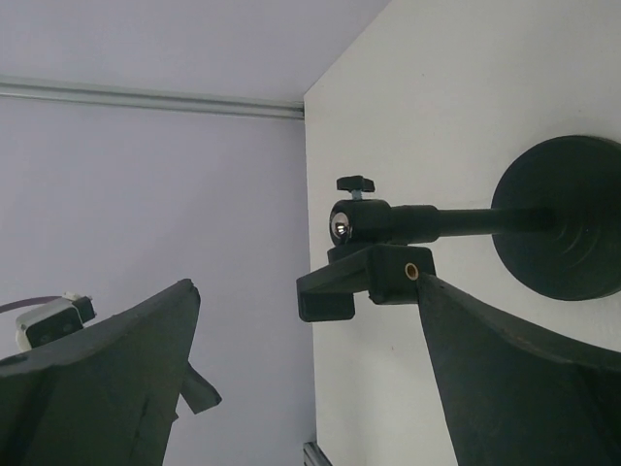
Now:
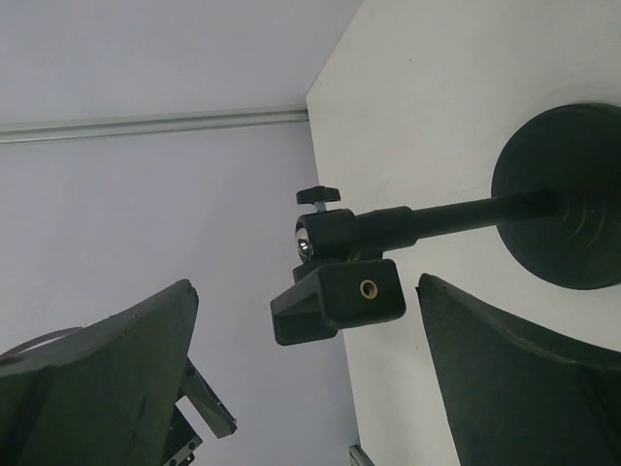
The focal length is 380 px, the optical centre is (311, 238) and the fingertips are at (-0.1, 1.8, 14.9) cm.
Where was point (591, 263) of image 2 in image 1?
[578, 277]
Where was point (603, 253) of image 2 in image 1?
[590, 269]
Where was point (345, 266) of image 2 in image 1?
[392, 248]
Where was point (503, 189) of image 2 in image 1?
[504, 203]
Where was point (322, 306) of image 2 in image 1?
[369, 282]
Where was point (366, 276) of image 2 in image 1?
[409, 259]
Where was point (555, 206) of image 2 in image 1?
[553, 223]
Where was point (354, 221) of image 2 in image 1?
[390, 212]
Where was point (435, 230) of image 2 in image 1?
[452, 231]
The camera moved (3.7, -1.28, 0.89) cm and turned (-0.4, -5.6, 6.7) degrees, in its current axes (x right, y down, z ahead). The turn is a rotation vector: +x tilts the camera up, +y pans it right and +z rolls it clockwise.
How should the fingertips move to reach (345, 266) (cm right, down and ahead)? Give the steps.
In image 1: (392, 248)
Lens distortion: small
Corrected for the turn = (392, 248) rotated by (0.4, 5.6, -6.7) degrees = (432, 234)
Shift in x = 432 − 345 = 87 px
Pixels from centre = 432 − 311 = 121 px
Depth = (focal length × move right − pixels from centre × move ahead) ÷ shift = (380 × 3.7 − 121 × 0.89) ÷ 87 = (1406 − 107.69) ÷ 87 = 1298.31 ÷ 87 = 14.9 cm
Right of the camera = (x − centre x) × depth ÷ focal length = (345 − 311) × 14.9 ÷ 380 = 1.3 cm
Down from the camera = (y − centre y) × depth ÷ focal length = (266 − 238) × 14.9 ÷ 380 = 1.1 cm
From the fingertips = (right, down, depth) − fingertips = (1.3, 1.1, 14.9) − (-0.1, 1.8, 14.9) = (1.4, -0.7, 0.0) cm
Is that point where the fingertips would close? yes
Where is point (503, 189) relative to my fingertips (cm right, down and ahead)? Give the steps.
In image 1: (504, 203)
Lens distortion: small
Corrected for the turn = (504, 203) rotated by (0.4, 5.6, -6.7) degrees = (547, 172)
Shift in x = 547 − 503 = 44 px
Pixels from centre = 547 − 311 = 236 px
Depth = (focal length × move right − pixels from centre × move ahead) ÷ shift = (380 × 3.7 − 236 × 0.89) ÷ 44 = (1406 − 210.04) ÷ 44 = 1195.96 ÷ 44 = 27.2 cm
Right of the camera = (x − centre x) × depth ÷ focal length = (503 − 311) × 27.2 ÷ 380 = 13.7 cm
Down from the camera = (y − centre y) × depth ÷ focal length = (189 − 238) × 27.2 ÷ 380 = -3.5 cm
From the fingertips = (right, down, depth) − fingertips = (13.7, -3.5, 27.2) − (-0.1, 1.8, 14.9) = (13.8, -5.3, 12.3) cm
Is that point where the fingertips would close? no
